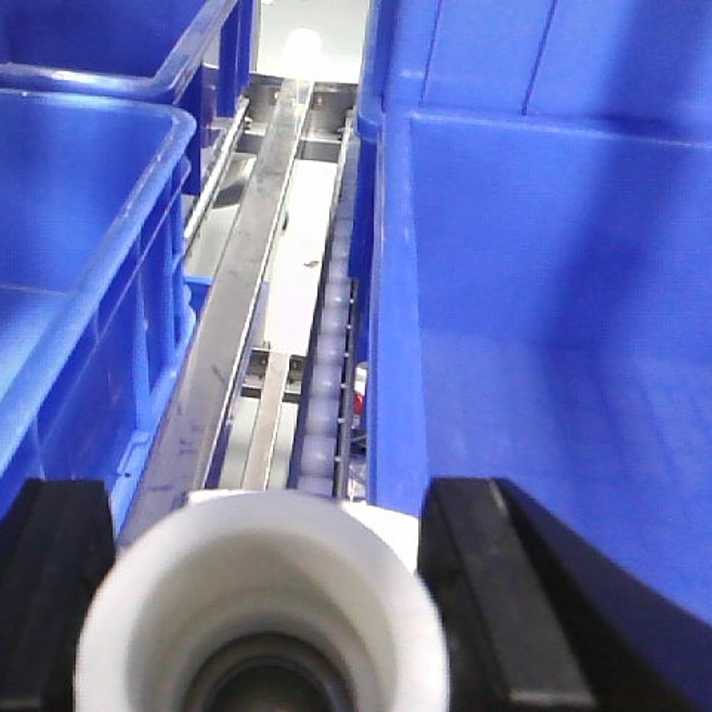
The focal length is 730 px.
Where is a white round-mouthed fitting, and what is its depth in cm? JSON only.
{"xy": [258, 594], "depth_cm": 10.1}
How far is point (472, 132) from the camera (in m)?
0.488
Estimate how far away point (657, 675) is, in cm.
6.5
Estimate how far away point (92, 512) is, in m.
0.102
